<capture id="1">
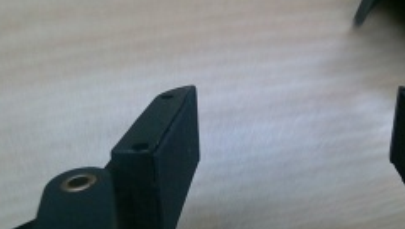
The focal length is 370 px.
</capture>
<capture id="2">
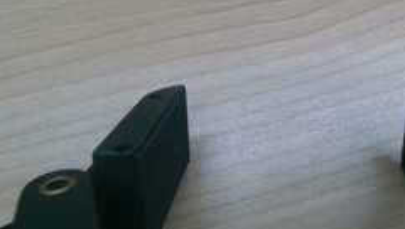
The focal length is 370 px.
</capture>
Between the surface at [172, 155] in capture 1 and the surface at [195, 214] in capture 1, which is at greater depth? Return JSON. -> {"result": "surface at [195, 214] in capture 1"}
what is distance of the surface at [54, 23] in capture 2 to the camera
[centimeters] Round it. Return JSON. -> {"result_cm": 14}
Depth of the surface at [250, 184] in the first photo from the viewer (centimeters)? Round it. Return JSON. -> {"result_cm": 13}
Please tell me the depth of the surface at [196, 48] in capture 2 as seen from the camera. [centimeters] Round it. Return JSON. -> {"result_cm": 13}
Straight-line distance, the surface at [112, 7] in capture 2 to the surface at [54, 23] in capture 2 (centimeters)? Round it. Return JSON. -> {"result_cm": 2}
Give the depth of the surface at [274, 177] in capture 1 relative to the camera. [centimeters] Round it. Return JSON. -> {"result_cm": 13}
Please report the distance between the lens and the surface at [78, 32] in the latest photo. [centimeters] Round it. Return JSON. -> {"result_cm": 14}
